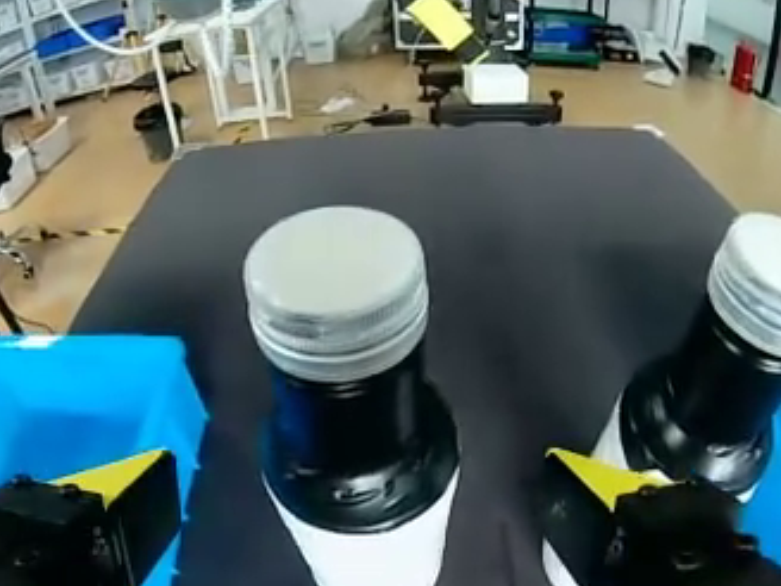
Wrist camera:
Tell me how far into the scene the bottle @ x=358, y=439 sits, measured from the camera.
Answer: 5 in
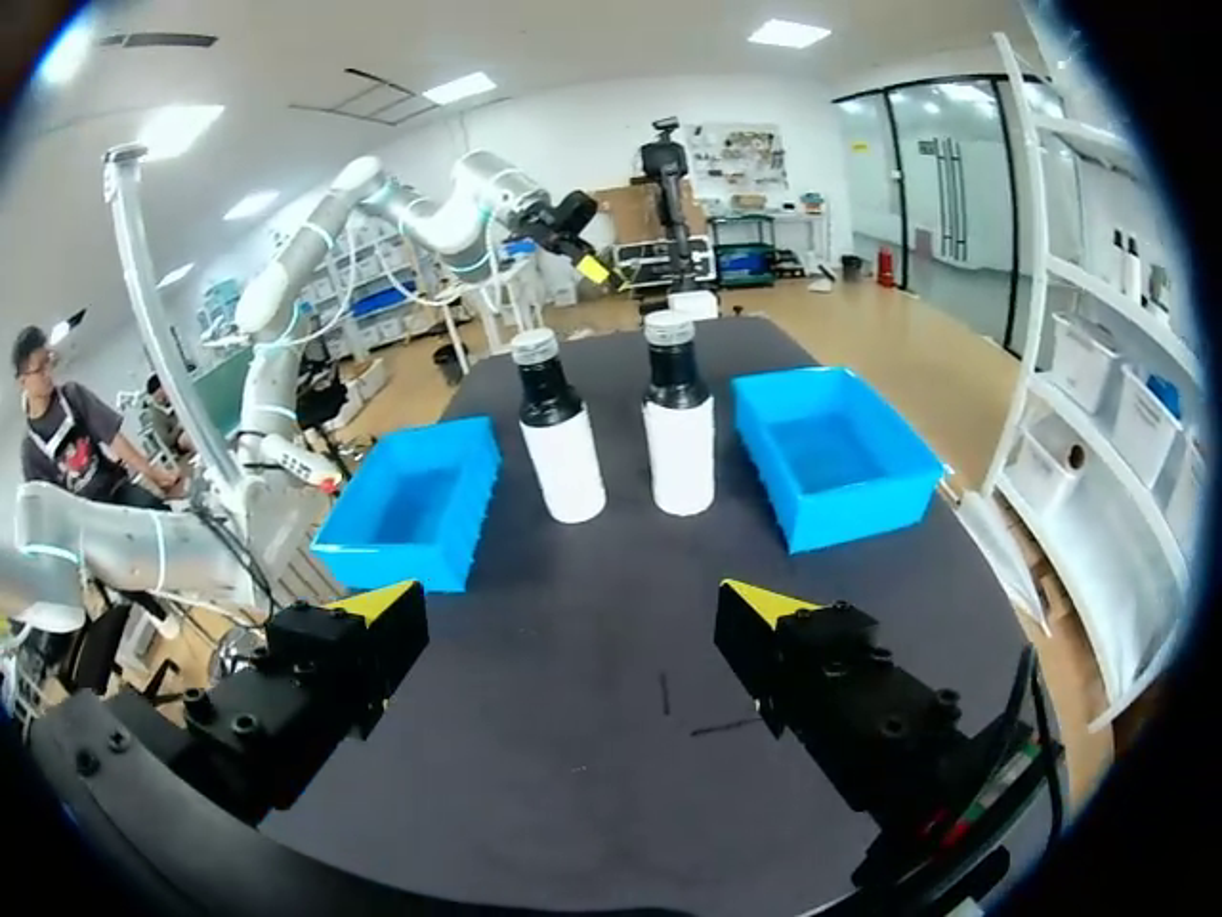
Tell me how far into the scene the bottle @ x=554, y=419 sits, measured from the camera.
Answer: 14 in
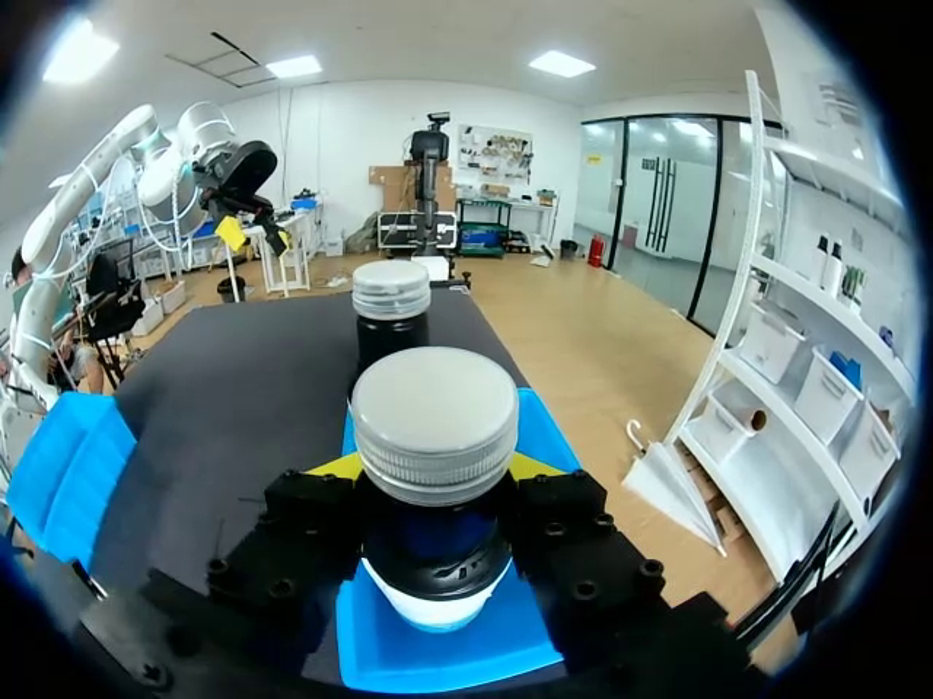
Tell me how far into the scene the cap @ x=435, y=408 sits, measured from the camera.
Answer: 3 in
